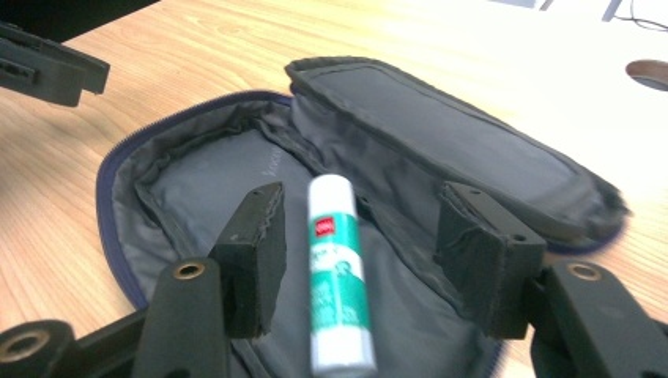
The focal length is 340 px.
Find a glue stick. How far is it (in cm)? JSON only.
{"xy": [342, 342], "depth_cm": 13.1}
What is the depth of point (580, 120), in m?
0.25
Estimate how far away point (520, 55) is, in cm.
31.4
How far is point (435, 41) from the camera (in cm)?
33.9
